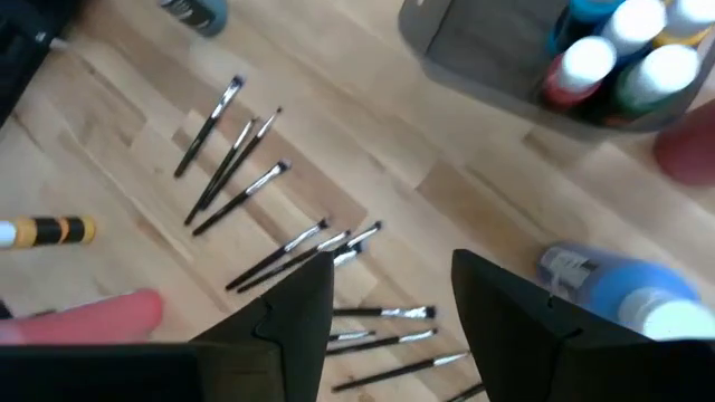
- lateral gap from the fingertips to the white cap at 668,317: Right by 117 mm.
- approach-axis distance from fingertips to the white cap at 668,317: 29 mm.
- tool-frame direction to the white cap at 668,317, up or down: Down.
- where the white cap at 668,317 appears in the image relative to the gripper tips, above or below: Below.
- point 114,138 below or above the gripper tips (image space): Above.
